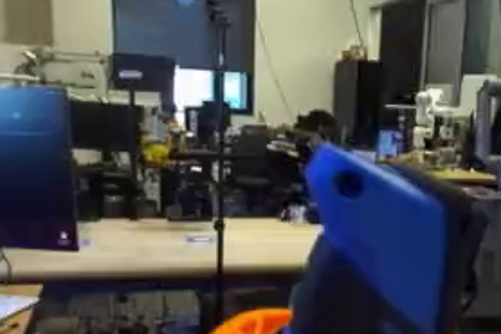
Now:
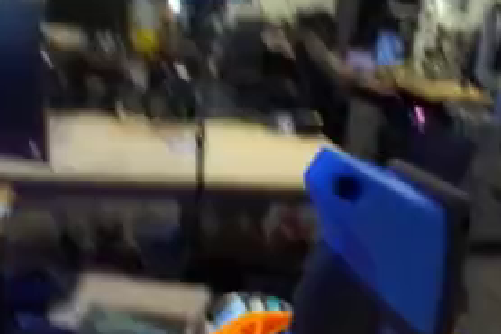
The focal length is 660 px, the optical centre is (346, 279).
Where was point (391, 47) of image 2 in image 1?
[392, 141]
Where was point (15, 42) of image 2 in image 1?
[41, 134]
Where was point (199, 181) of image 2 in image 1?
[218, 266]
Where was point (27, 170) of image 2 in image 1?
[55, 269]
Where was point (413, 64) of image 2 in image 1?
[414, 153]
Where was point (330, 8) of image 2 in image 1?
[329, 111]
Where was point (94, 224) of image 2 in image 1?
[117, 326]
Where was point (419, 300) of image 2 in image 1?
on the gripper
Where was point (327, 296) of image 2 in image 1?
on the gripper
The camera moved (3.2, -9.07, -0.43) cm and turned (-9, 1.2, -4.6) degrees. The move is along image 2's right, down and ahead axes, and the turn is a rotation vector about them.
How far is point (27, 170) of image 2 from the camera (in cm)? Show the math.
Same point in image 1: (55, 269)
Lens distortion: small
Corrected for the turn = (55, 269) rotated by (9, -1.2, 4.6) degrees = (39, 139)
Disparity in y = 139 − 170 = -31 px
Pixels from centre = 139 − 279 = -140 px
Depth = (focal length × move down − pixels from centre × move ahead) / disparity = (660 × (-9.07) − (-140) × (-0.43)) / (-31) = (-5986.2 − 60.2) / (-31) = -6046.4 / (-31) = 195.0 cm
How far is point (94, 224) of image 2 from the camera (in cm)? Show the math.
Same point in image 1: (117, 326)
Lens distortion: small
Corrected for the turn = (117, 326) rotated by (9, -1.2, 4.6) degrees = (102, 203)
Disparity in y = 203 − 224 = -21 px
Pixels from centre = 203 − 279 = -76 px
Depth = (focal length × move down − pixels from centre × move ahead) / disparity = (660 × (-9.07) − (-76) × (-0.43)) / (-21) = (-5986.2 − 32.68) / (-21) = -6018.88 / (-21) = 286.6 cm
